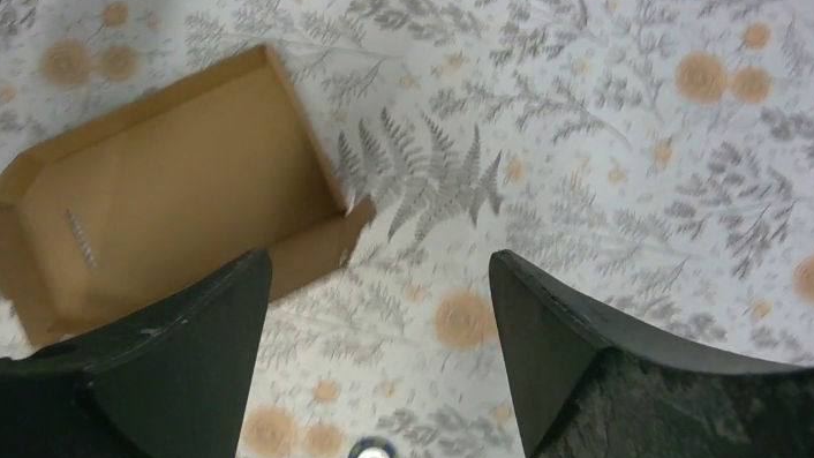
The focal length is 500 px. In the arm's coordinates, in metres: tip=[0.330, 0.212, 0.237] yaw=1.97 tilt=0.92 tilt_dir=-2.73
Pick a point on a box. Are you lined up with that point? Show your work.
Box: pixel (188, 180)
Spot straight below the gripper: (385, 236)
Offset right in the picture ≈ -0.152 m
Offset up in the picture ≈ 0.044 m
Picture right, in the arm's axes = (cos(yaw), sin(yaw)) = (cos(1.97), sin(1.97)) = (-0.389, 0.921)
Picture up, in the arm's axes = (-sin(yaw), cos(yaw)) = (-0.921, -0.389)
Move = offset right * picture right + offset up * picture up = -0.152 * (-0.389, 0.921) + 0.044 * (-0.921, -0.389) = (0.019, -0.157) m
Goal = tip + move = (0.330, 0.212) + (0.019, -0.157) = (0.349, 0.055) m
Distance to move = sqrt(0.019^2 + (-0.157)^2) = 0.158 m
Lined up (within 0.02 m)? 0.158 >= 0.02, so no
